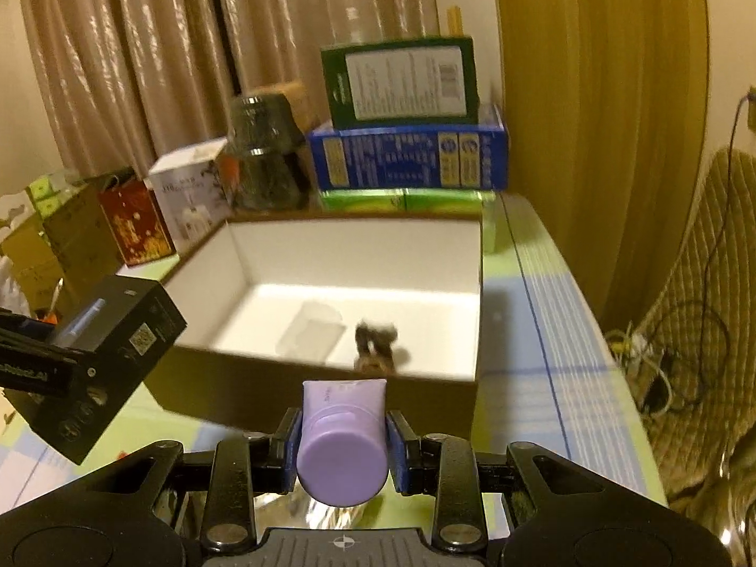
Prompt: Judging by depth from the camera, is the black product box at column 130, row 322 farther or closer than the blue carton at column 451, row 156?
Response: closer

Prompt: The location of the purple tube at column 342, row 461: how do I move the black product box at column 130, row 322 there, using the camera's left/right, up/down and forward/back? (Unit: centimeters)
Response: right 13.2 centimeters, then down 3.9 centimeters, then back 11.8 centimeters

Prompt: Is the width of the purple tube smaller than 6 centimeters? (Y/N)
Response: Y

Prompt: which way does the blue carton at column 451, row 156 move in the image to get to the black product box at column 130, row 322, up or down?
Response: down

Prompt: The blue carton at column 451, row 156 is where the black product box at column 130, row 322 has to end up. Which way does it move, left or right?
Response: right

